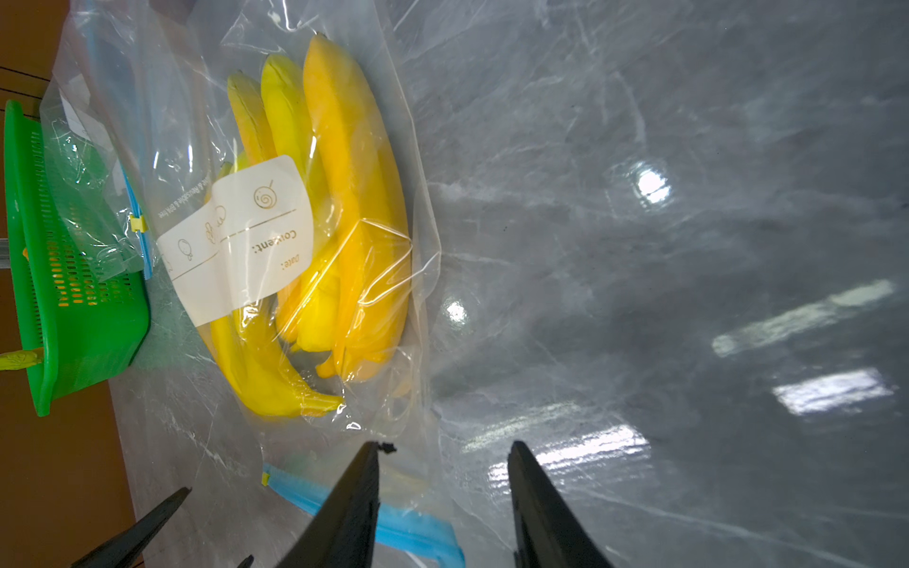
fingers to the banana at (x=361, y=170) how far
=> 4.9 in
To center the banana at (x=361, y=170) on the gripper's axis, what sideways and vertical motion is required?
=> 1.7 in to the left, 2.4 in up
